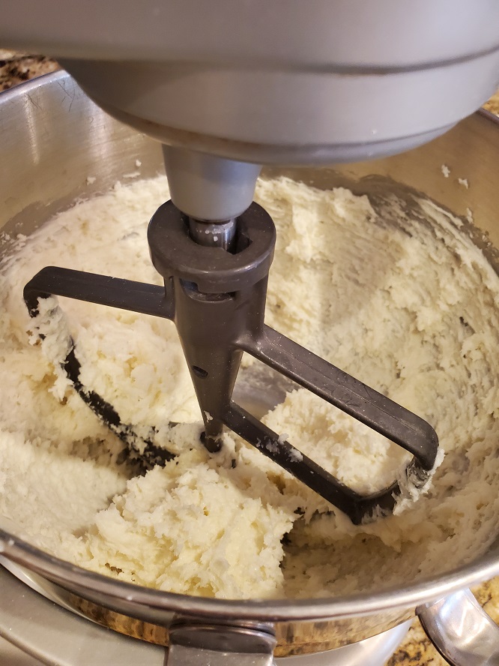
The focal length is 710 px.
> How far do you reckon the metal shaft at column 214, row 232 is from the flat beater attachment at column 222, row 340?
1.7 inches
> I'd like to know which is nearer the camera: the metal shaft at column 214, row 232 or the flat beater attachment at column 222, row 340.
the metal shaft
